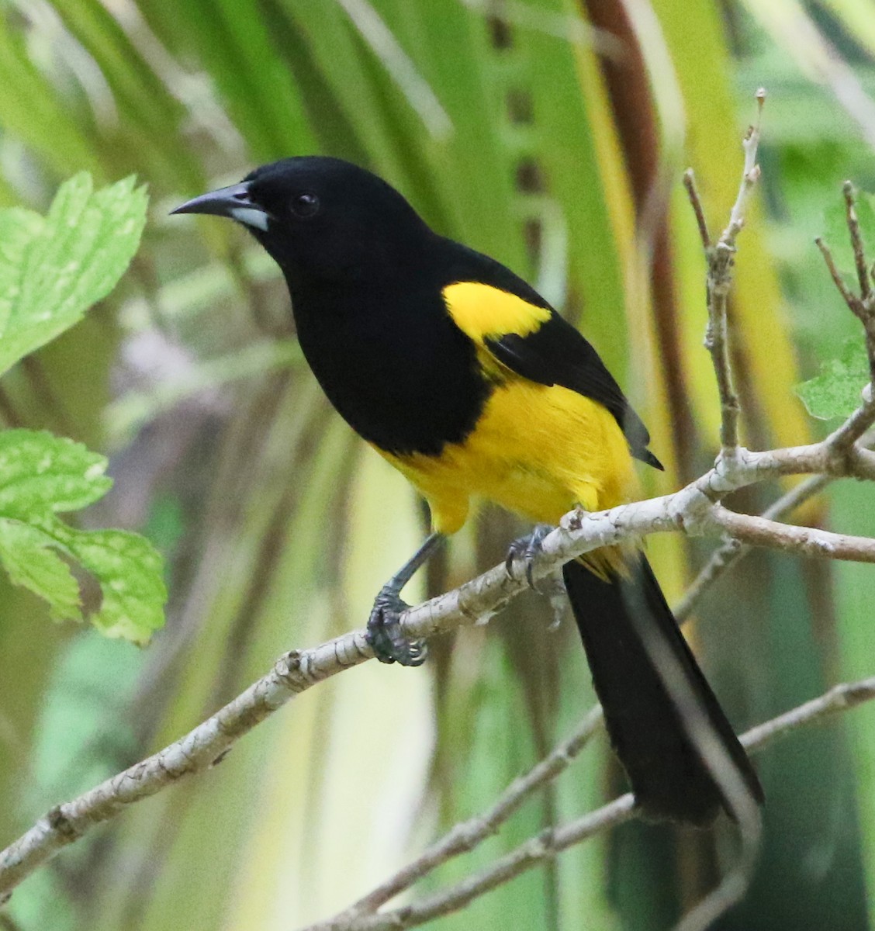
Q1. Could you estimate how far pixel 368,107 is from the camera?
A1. roughly 436 mm

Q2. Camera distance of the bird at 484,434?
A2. roughly 382 mm

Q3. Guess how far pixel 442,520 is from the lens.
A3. roughly 427 mm

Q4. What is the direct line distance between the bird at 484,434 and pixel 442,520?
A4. roughly 50 mm

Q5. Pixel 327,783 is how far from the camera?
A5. roughly 520 mm

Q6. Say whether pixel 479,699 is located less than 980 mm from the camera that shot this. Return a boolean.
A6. true

